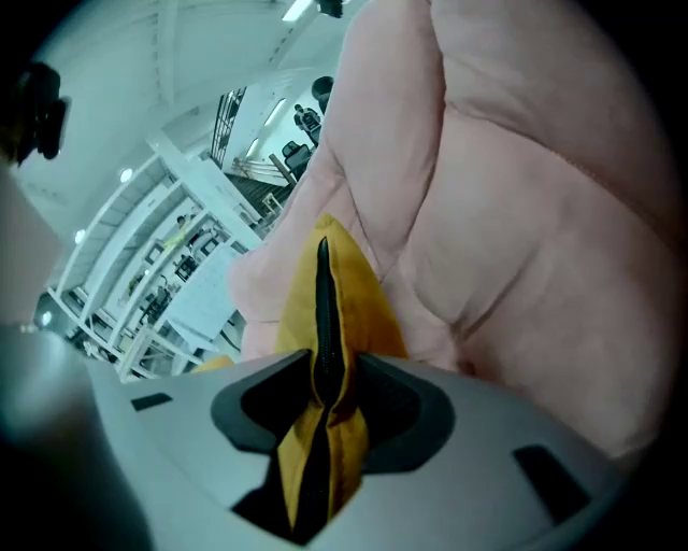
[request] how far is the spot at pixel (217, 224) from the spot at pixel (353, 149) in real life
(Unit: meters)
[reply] 2.116 meters
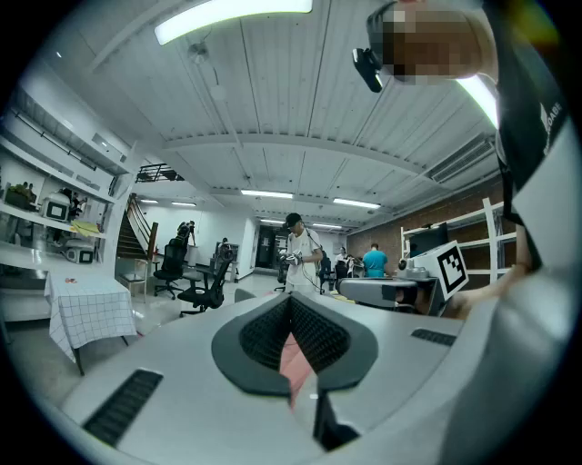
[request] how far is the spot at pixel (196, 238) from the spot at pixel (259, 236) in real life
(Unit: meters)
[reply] 2.351 meters
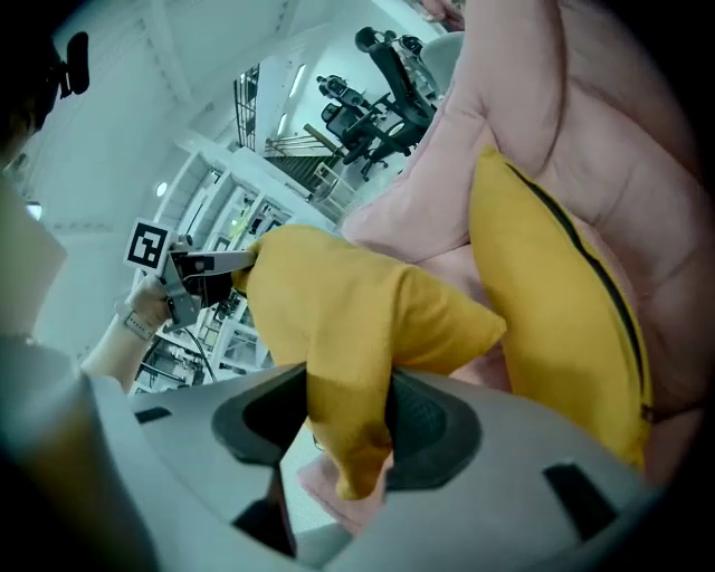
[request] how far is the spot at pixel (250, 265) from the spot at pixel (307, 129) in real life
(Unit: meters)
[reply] 4.960 meters
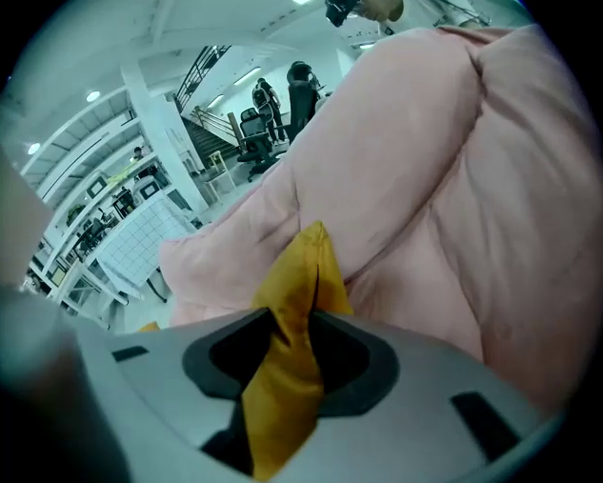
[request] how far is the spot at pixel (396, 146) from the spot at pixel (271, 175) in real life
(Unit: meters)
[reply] 0.156 meters
